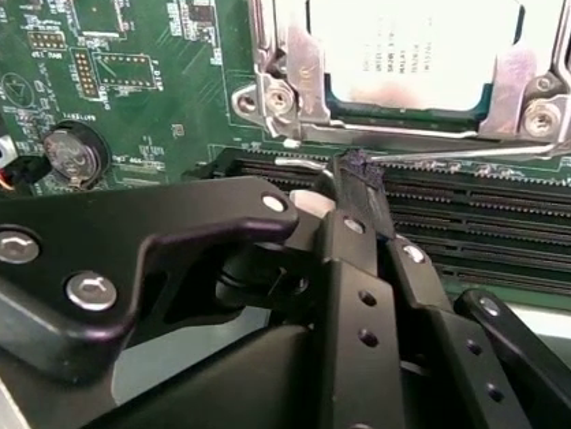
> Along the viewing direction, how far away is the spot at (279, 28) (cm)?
14.0 centimetres
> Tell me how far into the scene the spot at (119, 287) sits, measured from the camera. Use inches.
3.0 inches
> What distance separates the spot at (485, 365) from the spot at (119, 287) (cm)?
6.1 centimetres
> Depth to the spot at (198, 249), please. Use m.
0.099 metres
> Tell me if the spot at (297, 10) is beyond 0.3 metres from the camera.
no
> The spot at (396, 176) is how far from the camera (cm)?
15.9 centimetres
